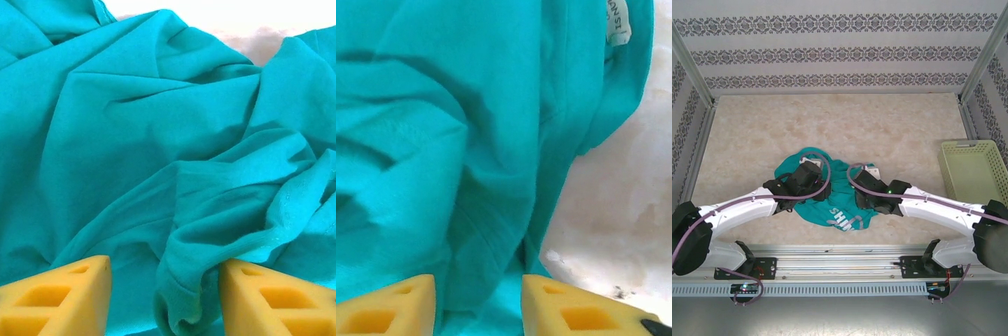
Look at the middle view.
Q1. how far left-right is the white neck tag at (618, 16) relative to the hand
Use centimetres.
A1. That's 7.1 centimetres right.

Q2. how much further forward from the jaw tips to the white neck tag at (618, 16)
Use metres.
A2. Something like 0.100 metres.

